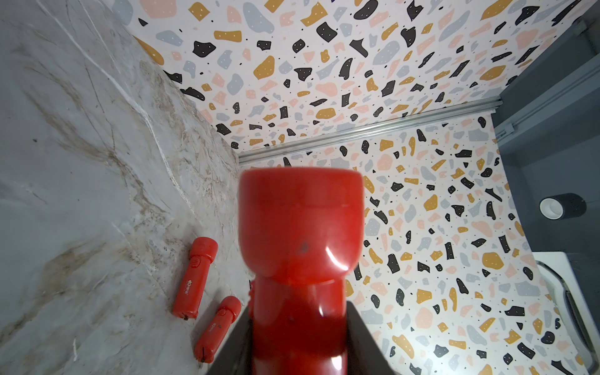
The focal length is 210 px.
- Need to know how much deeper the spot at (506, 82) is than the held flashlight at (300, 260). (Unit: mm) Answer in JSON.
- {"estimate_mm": 624}
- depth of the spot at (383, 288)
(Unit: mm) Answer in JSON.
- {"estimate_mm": 698}
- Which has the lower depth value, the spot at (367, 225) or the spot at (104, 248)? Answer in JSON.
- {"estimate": "spot at (104, 248)"}
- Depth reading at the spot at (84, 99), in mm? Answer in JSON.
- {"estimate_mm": 239}
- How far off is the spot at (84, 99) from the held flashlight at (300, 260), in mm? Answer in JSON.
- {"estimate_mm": 324}
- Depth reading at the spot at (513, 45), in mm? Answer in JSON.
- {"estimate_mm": 544}
